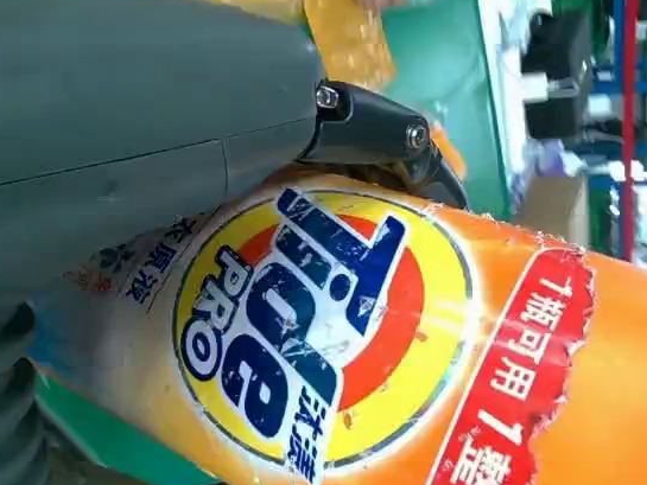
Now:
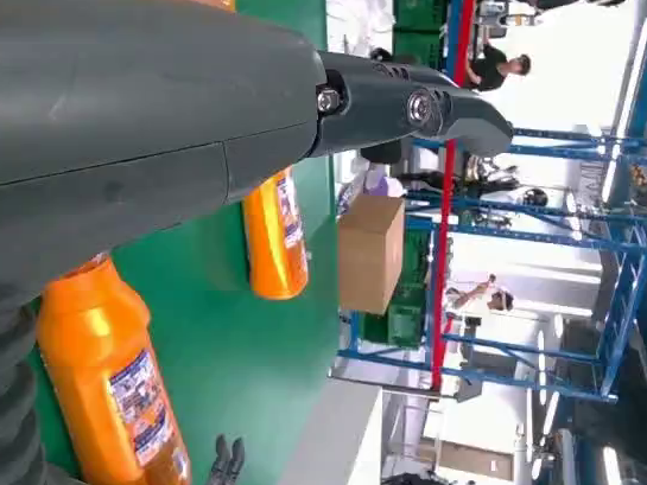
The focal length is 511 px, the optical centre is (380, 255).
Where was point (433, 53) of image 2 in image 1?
out of view
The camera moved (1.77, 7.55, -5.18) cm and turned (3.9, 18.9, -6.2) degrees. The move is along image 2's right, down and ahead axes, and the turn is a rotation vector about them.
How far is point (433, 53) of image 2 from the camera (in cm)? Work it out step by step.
Match in image 1: out of view, so can't triangulate
Depth by eye ~ 275.3 cm
